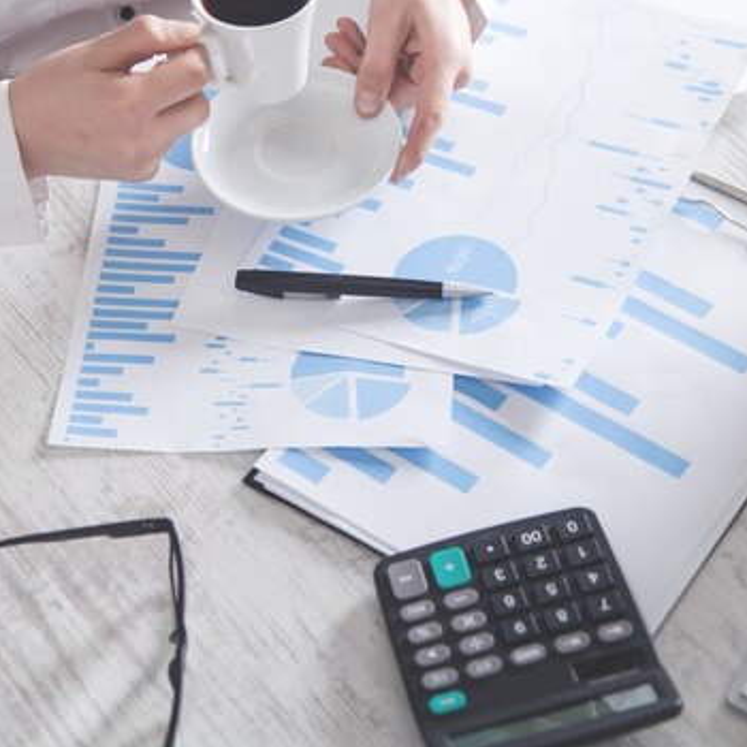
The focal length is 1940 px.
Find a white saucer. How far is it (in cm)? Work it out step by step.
Position in the image: (295, 150)
Opposite edges: (195, 163), (400, 139)
Size in the image = √((400 − 195)² + (163 − 139)²) = 206 px
Physical size ≈ 11.6 cm
Depth = focal length × physical size ÷ size in the image = 1940 × 11.6 ÷ 206 = 109.2 cm
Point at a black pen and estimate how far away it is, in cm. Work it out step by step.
Position in the image: (348, 287)
Opposite edges: (235, 280), (491, 291)
Size in the image = √((491 − 235)² + (291 − 280)²) = 256 px
Physical size ≈ 13.8 cm
Depth = focal length × physical size ÷ size in the image = 1940 × 13.8 ÷ 256 = 104.6 cm
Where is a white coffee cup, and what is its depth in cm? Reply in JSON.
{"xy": [257, 18], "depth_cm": 101.1}
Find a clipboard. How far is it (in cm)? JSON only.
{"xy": [630, 406], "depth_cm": 101.4}
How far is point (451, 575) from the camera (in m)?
0.947
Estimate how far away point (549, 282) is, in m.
1.053
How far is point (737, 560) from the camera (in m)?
0.972
